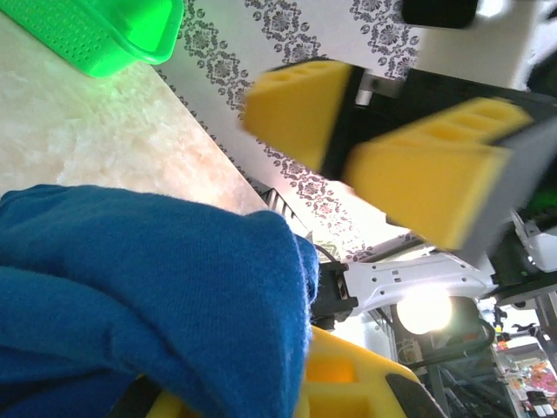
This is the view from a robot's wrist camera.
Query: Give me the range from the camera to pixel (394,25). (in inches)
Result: Approximately 21.3 in.
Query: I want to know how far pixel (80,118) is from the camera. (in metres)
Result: I'd estimate 0.400 m.
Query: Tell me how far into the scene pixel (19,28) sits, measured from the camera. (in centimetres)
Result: 38.3 cm, roughly.
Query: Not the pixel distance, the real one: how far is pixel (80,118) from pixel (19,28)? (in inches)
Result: My estimate is 4.6 in.
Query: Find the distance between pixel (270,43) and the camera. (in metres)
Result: Around 0.586 m.
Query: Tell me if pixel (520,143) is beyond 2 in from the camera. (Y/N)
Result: Y
